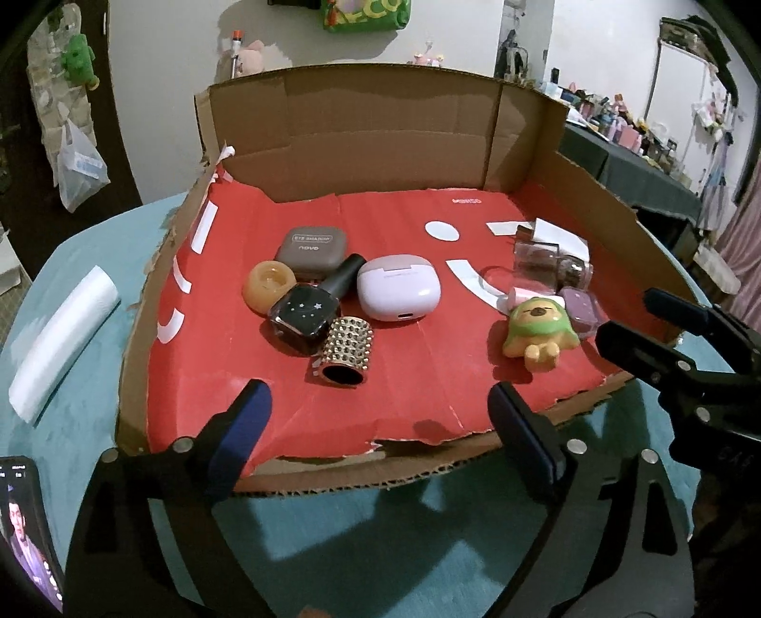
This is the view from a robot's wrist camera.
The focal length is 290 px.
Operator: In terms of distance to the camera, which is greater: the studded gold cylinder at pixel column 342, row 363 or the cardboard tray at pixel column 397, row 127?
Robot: The farther one is the cardboard tray.
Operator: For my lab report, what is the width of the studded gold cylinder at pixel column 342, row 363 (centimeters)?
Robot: Close to 2.4 centimetres.
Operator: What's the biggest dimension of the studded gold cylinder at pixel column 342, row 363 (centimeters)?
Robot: Around 3.8 centimetres long.
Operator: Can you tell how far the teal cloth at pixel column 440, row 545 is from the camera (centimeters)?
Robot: Depth: 10.2 centimetres.
